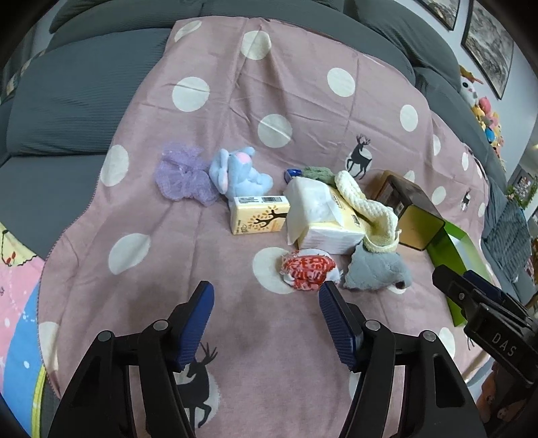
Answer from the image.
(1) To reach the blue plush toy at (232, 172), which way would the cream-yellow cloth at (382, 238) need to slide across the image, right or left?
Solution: left
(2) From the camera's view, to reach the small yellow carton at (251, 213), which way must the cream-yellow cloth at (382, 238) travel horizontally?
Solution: left
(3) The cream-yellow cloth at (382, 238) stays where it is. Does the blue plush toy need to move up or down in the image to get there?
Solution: down
